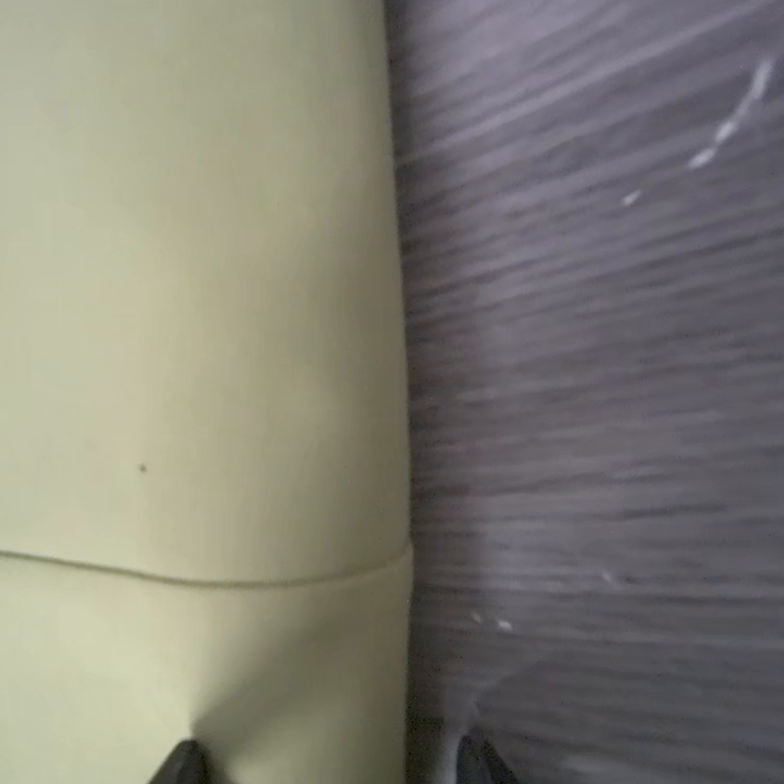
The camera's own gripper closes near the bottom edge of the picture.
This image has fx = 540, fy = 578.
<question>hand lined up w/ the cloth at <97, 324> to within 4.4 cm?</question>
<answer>No</answer>
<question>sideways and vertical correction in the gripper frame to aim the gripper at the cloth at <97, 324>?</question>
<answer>Left 0.038 m / up 0.066 m</answer>
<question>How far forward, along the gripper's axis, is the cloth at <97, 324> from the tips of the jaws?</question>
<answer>0.027 m</answer>
